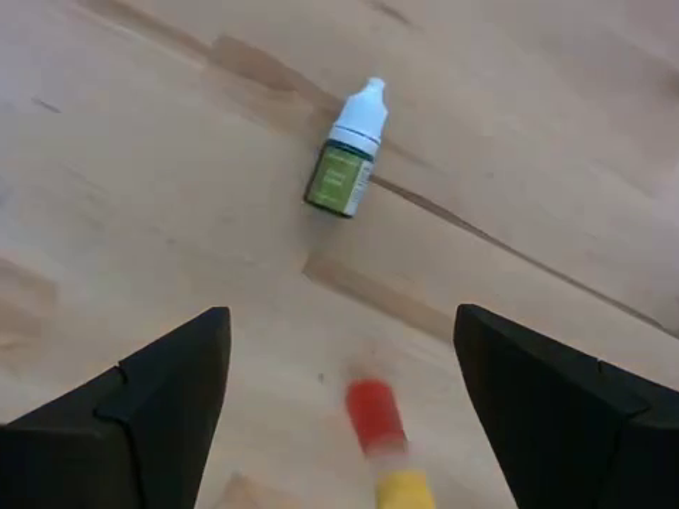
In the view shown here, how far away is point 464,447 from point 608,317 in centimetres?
8.0

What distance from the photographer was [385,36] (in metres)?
0.166

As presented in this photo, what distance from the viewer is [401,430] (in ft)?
0.533

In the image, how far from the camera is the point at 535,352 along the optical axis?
0.081 meters

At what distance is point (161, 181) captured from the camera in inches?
6.60

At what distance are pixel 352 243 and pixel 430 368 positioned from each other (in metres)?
0.061

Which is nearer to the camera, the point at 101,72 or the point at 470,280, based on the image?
the point at 101,72

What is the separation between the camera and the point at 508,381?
86 mm

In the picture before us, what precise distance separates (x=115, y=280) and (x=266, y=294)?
2.31 inches

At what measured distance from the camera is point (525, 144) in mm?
177

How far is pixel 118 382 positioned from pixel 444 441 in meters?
0.163

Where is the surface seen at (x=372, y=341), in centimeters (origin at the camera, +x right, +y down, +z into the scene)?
(1.3, 3.5, 18.6)

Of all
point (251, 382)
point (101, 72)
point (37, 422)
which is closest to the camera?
point (37, 422)

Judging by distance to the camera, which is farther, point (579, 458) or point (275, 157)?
point (275, 157)

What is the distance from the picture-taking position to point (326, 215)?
6.91 inches

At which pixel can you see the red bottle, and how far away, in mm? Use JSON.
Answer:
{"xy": [376, 416], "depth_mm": 169}

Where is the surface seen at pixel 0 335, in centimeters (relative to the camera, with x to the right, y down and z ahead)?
(-13.4, 3.2, 17.2)

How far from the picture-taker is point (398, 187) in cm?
17.6
